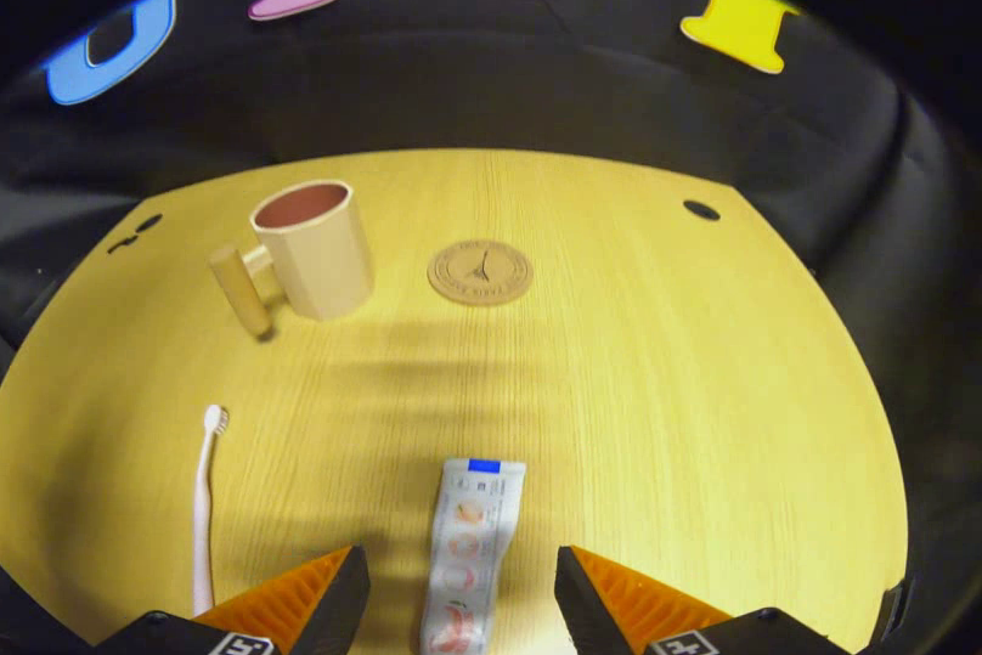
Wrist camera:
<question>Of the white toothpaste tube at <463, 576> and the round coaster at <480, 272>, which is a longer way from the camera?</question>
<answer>The round coaster is farther.</answer>
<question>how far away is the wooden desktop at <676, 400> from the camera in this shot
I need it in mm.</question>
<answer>Approximately 266 mm.</answer>
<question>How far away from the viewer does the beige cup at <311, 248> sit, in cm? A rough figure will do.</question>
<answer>25 cm.</answer>
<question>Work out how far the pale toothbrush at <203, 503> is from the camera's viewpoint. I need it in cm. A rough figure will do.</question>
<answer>Looks like 22 cm.</answer>
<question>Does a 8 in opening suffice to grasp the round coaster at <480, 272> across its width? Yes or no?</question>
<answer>yes</answer>
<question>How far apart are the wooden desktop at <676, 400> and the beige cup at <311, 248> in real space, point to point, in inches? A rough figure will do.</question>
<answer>They're about 12 in apart.</answer>
